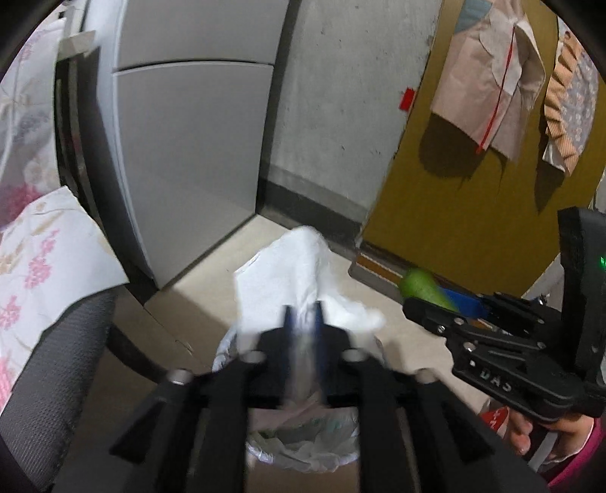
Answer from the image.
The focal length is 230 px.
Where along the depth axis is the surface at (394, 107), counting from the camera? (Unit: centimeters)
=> Estimated at 55.8 centimeters.
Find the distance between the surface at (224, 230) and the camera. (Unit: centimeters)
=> I'd estimate 79.0 centimeters.
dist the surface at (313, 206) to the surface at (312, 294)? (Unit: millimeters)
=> Estimated: 813 millimeters.
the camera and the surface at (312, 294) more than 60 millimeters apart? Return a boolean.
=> true
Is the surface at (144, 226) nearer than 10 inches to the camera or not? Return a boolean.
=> false
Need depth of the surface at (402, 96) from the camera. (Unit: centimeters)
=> 52.5 centimeters or so.
